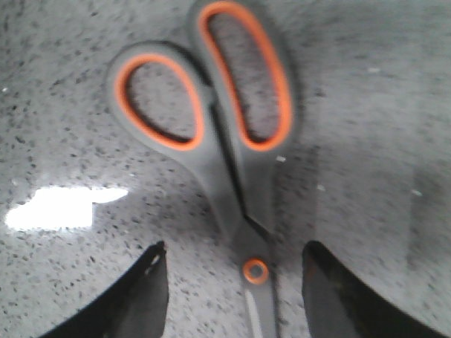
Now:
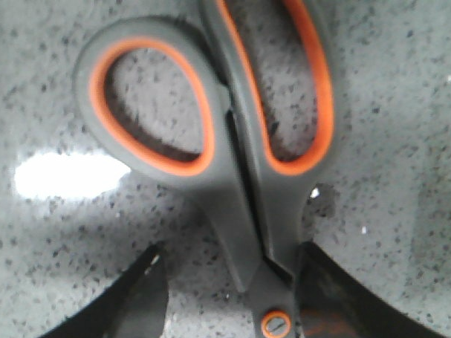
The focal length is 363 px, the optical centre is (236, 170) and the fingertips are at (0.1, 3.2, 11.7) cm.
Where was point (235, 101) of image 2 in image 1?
[217, 98]
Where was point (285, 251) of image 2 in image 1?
[261, 210]
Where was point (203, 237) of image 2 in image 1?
[196, 193]
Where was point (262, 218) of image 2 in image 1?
[241, 182]
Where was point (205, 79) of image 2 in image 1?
[194, 82]
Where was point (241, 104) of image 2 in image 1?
[221, 99]
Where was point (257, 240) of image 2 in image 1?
[238, 201]
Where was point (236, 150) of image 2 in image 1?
[219, 133]
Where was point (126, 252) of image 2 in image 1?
[138, 205]
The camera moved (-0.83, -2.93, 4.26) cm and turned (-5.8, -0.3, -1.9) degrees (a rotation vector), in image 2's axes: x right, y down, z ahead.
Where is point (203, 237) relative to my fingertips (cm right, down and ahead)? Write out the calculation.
Same point in image 1: (196, 193)
Lens distortion: small
Corrected for the turn = (196, 193) rotated by (5.8, 0.3, 1.9) degrees = (198, 155)
Parallax in y = 155 - 237 = -82 px
Pixels from centre = 155 - 170 = -15 px
Depth = (focal length × move down - pixels from centre × move ahead) / parallax = (363 × (-2.93) - (-15) × 4.26) / (-82) = (-1063.59 - (-63.9)) / (-82) = -999.69 / (-82) = 12.2 cm
Right of the camera = (x - centre x) × depth / focal length = (203 - 236) × 12.2 / 363 = -1.1 cm
Down from the camera = (y - centre y) × depth / focal length = (237 - 170) × 12.2 / 363 = 2.3 cm
From the fingertips = (right, down, depth) - fingertips = (-1.1, 2.3, 12.2) - (0.1, 3.2, 11.7) = (-1.2, -0.9, 0.5) cm
Between the fingers? maybe
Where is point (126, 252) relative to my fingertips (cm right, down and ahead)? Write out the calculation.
Same point in image 1: (138, 205)
Lens distortion: small
Corrected for the turn = (138, 205) rotated by (5.8, 0.3, 1.9) degrees = (140, 165)
Parallax in y = 165 - 252 = -87 px
Pixels from centre = 165 - 170 = -5 px
Depth = (focal length × move down - pixels from centre × move ahead) / parallax = (363 × (-2.93) - (-5) × 4.26) / (-87) = (-1063.59 - (-21.3)) / (-87) = -1042.29 / (-87) = 12.0 cm
Right of the camera = (x - centre x) × depth / focal length = (126 - 236) × 12.0 / 363 = -3.6 cm
Down from the camera = (y - centre y) × depth / focal length = (252 - 170) × 12.0 / 363 = 2.7 cm
From the fingertips = (right, down, depth) - fingertips = (-3.6, 2.7, 12.0) - (0.1, 3.2, 11.7) = (-3.7, -0.5, 0.3) cm
Between the fingers? maybe
